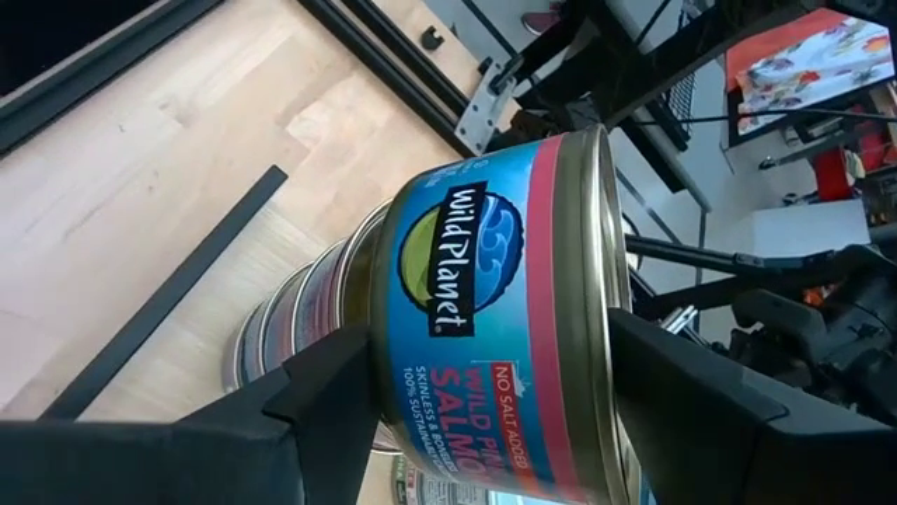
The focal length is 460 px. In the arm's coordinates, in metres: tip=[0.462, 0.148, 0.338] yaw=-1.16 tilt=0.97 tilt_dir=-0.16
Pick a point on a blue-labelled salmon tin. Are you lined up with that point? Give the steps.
Blue-labelled salmon tin: at (477, 293)
Spot straight below the gripper: (493, 337)
Error right in the image ≈ -0.018 m
Error up in the image ≈ 0.004 m
Image right, in the arm's axes = (cos(yaw), sin(yaw)) = (cos(-1.16), sin(-1.16)) = (0.399, -0.917)
Image up, in the arm's axes = (-sin(yaw), cos(yaw)) = (0.917, 0.399)
Move = error right × image right + error up × image up = -0.018 × (0.399, -0.917) + 0.004 × (0.917, 0.399) = (-0.004, 0.018) m
Target = tip + move = (0.462, 0.148) + (-0.004, 0.018) = (0.458, 0.166) m
Length of the move = √((-0.004)² + 0.018²) = 0.018 m
Lined up (within 0.02 m)? 0.018 < 0.02, so yes
